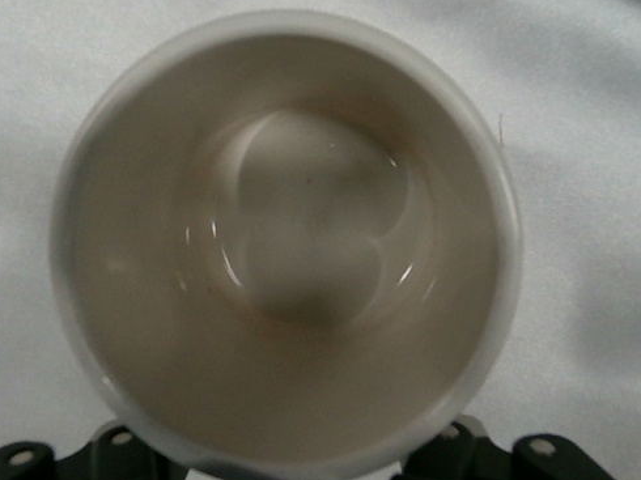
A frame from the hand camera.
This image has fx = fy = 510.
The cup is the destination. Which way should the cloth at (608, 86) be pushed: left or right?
left
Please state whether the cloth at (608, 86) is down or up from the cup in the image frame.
up
